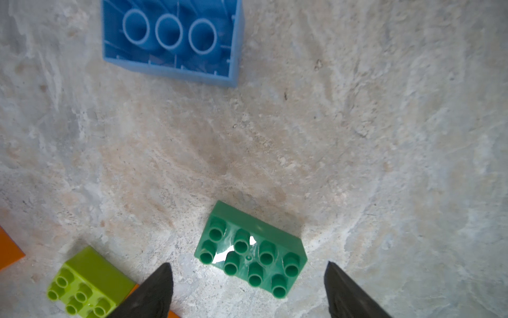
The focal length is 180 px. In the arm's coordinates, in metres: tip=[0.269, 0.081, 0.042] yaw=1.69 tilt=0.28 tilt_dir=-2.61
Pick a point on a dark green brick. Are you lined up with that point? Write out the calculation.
Dark green brick: pixel (250, 253)
Going straight down, the gripper lands at: (249, 253)
Error right in the image ≈ 0.000 m
Error up in the image ≈ -0.001 m
Image right, in the arm's axes = (cos(yaw), sin(yaw)) = (cos(1.69), sin(1.69)) = (-0.119, 0.993)
Image up, in the arm's axes = (-sin(yaw), cos(yaw)) = (-0.993, -0.119)
Move = error right × image right + error up × image up = 0.000 × (-0.119, 0.993) + (-0.001) × (-0.993, -0.119) = (0.001, 0.000) m
New position = tip + move = (0.269, 0.081) + (0.001, 0.000) = (0.270, 0.081) m
Distance to move = √(0.001² + 0.000²) = 0.001 m
Lined up (within 0.02 m)? 0.001 < 0.02, so yes
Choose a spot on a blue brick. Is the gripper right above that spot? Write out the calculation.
Blue brick: pixel (170, 41)
Going straight down, the gripper lands at: (249, 253)
Error right in the image ≈ -0.041 m
Error up in the image ≈ 0.108 m
Image right, in the arm's axes = (cos(yaw), sin(yaw)) = (cos(1.69), sin(1.69)) = (-0.119, 0.993)
Image up, in the arm's axes = (-sin(yaw), cos(yaw)) = (-0.993, -0.119)
Move = error right × image right + error up × image up = -0.041 × (-0.119, 0.993) + 0.108 × (-0.993, -0.119) = (-0.102, -0.054) m
New position = tip + move = (0.269, 0.081) + (-0.102, -0.054) = (0.167, 0.027) m
Distance to move = √((-0.102)² + (-0.054)²) = 0.115 m
Lined up (within 0.02 m)? 0.115 ≥ 0.02, so no
